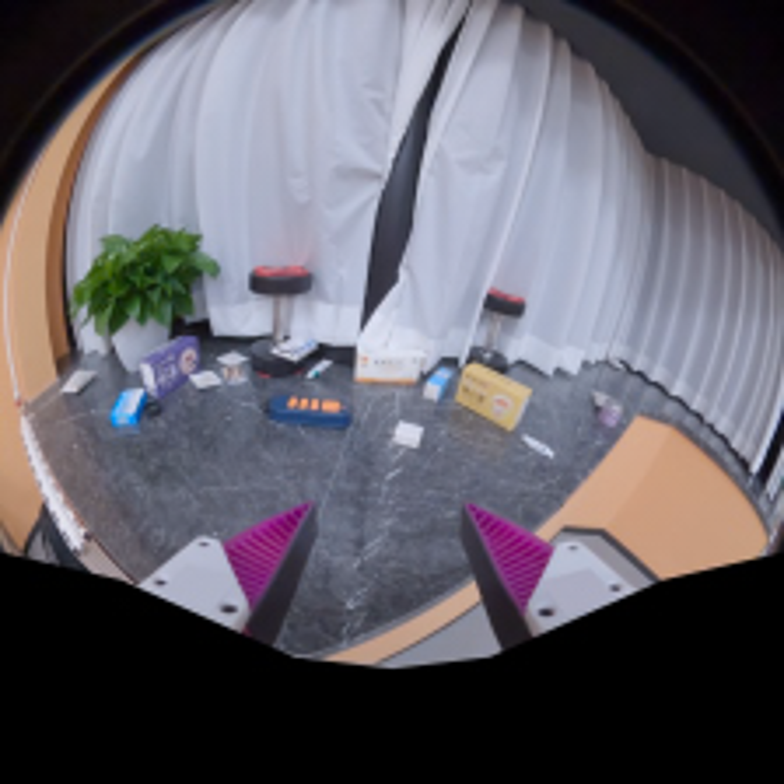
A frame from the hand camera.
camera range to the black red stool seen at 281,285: 64.3 centimeters.
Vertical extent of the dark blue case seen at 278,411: 3.2 centimeters.
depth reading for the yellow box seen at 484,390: 72.9 centimeters.
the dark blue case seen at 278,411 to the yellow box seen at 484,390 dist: 48.0 centimeters.
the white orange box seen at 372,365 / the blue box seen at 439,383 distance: 17.8 centimeters.
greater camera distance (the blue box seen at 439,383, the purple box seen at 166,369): The blue box.
